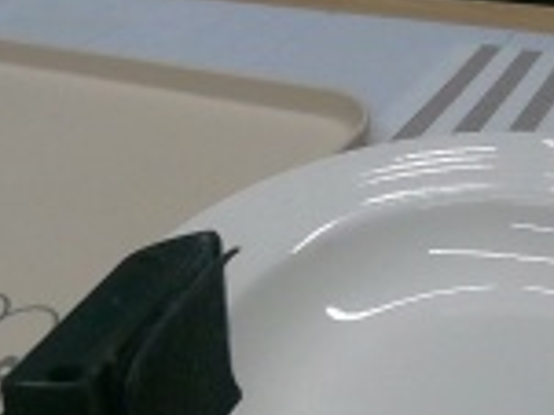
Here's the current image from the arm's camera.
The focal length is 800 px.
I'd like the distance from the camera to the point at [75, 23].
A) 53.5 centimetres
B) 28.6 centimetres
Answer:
A)
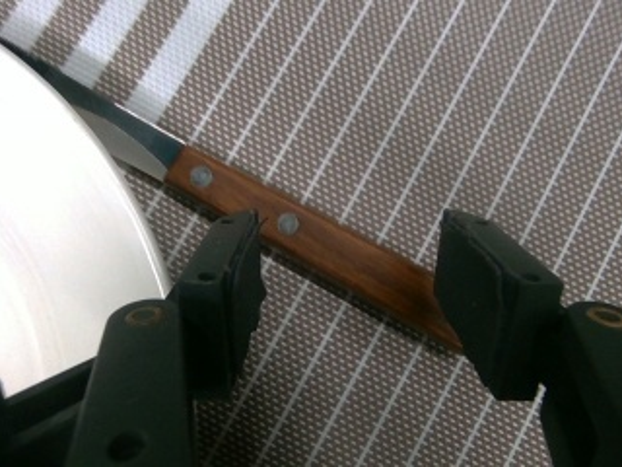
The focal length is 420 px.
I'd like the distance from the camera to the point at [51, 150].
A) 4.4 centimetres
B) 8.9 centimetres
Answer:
B)
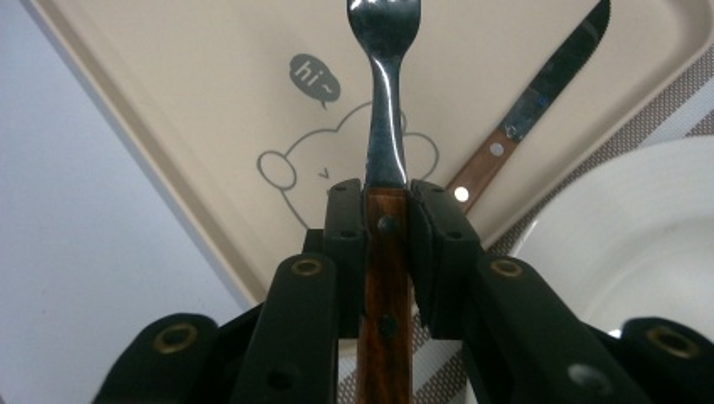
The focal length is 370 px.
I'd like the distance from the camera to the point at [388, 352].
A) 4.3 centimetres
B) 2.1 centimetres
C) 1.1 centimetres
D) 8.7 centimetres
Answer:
D)
